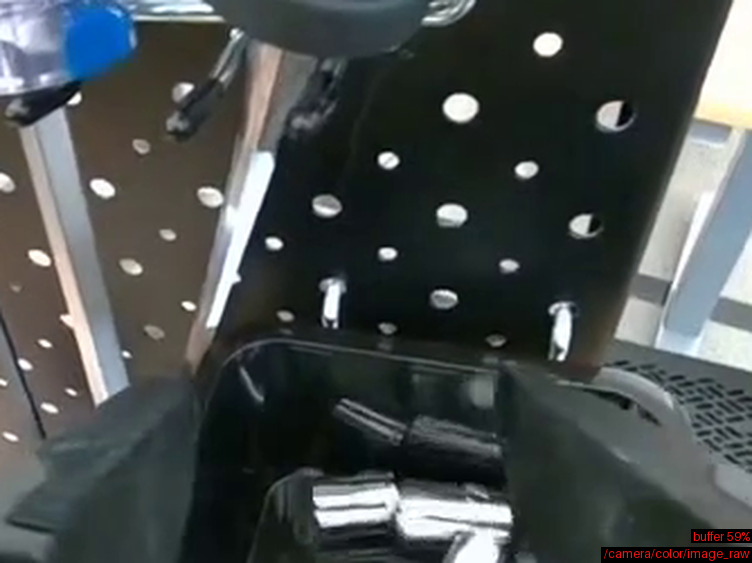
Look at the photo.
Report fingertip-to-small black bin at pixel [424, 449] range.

3.0 inches

